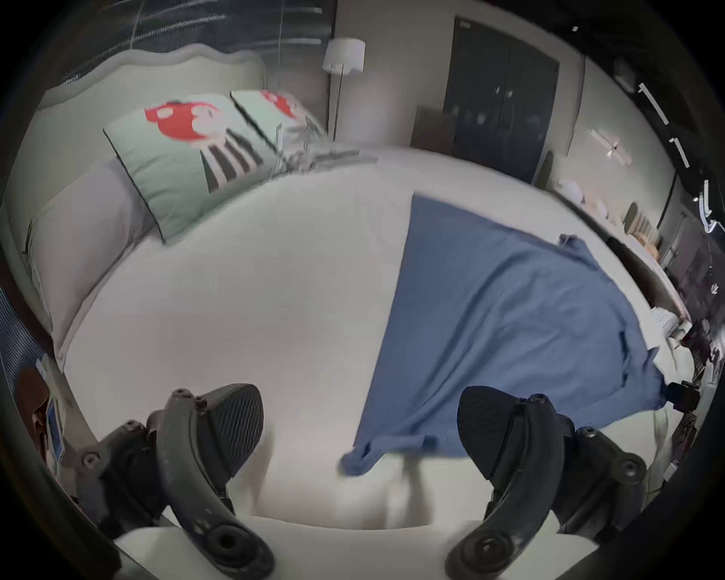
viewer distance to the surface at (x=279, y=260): 26.6 centimetres
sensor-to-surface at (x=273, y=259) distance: 26.6 centimetres
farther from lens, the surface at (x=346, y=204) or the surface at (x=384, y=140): the surface at (x=384, y=140)
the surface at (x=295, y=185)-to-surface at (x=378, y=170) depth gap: 13.8 centimetres
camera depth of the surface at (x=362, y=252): 28.7 centimetres
